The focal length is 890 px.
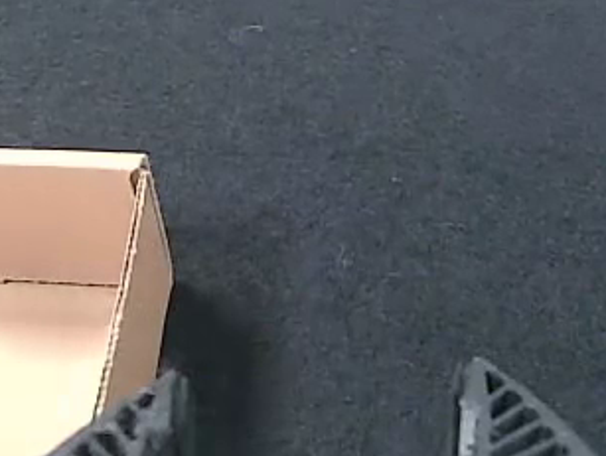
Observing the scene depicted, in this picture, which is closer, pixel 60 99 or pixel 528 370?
pixel 528 370

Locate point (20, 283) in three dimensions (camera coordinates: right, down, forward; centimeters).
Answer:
(-8.2, 1.6, 25.6)

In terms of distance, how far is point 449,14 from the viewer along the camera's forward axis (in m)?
0.324

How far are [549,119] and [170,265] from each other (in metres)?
0.132

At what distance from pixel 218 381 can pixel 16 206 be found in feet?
0.231

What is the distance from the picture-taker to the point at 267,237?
10.40 inches

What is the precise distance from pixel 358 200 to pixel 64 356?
0.098 metres

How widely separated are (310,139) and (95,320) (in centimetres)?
9.1

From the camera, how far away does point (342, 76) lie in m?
0.306

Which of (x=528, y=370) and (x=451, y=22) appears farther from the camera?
(x=451, y=22)

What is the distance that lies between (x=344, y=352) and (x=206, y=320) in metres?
0.040

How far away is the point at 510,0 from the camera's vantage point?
1.070ft

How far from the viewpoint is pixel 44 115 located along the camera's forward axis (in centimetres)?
29.9

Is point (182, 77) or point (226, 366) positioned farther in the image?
point (182, 77)

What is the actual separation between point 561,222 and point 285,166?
0.086 meters

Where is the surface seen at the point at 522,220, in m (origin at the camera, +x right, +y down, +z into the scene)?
(0.065, -0.002, 0.265)

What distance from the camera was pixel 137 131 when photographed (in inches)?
11.54

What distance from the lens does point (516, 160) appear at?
280 mm

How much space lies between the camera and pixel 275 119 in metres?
0.294

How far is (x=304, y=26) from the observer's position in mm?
322

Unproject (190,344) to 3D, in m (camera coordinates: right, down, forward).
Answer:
(-0.031, 0.032, 0.242)
